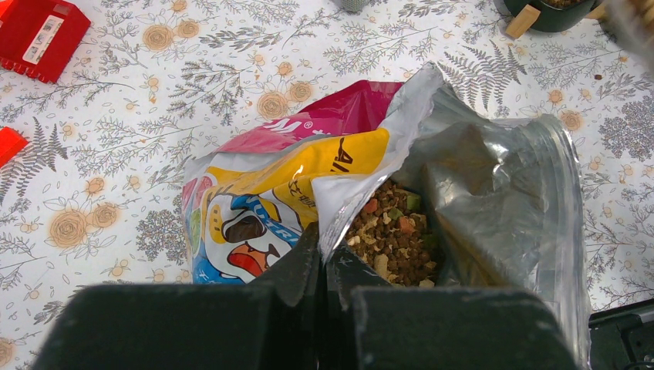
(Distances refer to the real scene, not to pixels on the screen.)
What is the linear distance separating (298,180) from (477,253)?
149mm

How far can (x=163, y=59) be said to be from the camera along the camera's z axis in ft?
1.421

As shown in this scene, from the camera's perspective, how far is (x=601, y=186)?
433 millimetres

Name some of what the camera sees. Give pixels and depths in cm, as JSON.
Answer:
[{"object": "pet food", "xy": [389, 239], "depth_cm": 29.7}, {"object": "bag", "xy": [309, 157], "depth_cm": 14.9}]

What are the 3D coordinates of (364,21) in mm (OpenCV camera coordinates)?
(50, -234, 463)

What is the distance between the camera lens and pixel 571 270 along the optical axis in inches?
7.19

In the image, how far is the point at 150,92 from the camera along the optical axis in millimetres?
423

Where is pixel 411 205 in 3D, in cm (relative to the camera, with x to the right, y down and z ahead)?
(7.8, 1.6, 31.2)

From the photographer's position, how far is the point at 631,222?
425 millimetres

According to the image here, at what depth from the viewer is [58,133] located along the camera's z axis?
1.327 feet

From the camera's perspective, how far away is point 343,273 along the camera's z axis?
0.088m

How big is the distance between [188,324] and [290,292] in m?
0.044

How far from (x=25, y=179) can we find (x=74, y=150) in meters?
0.062

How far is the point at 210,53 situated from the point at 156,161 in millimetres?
160

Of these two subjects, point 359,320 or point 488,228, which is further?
point 488,228

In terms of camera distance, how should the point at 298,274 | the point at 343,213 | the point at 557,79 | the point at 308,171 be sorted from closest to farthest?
the point at 298,274 < the point at 343,213 < the point at 308,171 < the point at 557,79

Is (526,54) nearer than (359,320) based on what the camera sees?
No

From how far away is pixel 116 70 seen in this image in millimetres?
426
